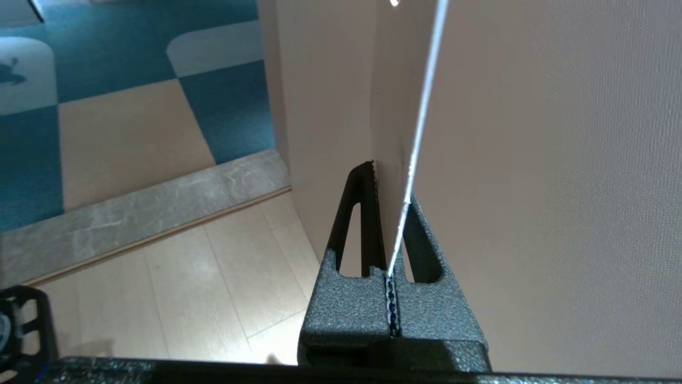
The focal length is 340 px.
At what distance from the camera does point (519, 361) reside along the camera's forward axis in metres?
0.332

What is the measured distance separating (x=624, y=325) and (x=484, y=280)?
131mm

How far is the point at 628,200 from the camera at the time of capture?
19.8 centimetres

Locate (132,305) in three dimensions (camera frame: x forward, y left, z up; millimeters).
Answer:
(995, 607, -326)

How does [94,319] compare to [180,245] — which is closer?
[94,319]

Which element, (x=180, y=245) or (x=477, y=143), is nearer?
(x=477, y=143)

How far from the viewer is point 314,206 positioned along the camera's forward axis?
953 millimetres

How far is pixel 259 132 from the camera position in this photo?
4.895ft

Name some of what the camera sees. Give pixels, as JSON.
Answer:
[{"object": "sign", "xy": [399, 106]}]

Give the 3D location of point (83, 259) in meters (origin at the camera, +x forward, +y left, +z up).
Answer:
(1.060, 0.799, -0.204)

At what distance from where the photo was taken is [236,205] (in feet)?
4.021

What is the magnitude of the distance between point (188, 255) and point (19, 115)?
1091 millimetres

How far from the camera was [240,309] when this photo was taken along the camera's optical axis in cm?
100.8

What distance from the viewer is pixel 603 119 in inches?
7.75

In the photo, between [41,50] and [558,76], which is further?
[41,50]

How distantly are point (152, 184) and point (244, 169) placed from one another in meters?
0.340

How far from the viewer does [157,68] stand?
174.8 cm

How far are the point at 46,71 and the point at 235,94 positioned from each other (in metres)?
0.933
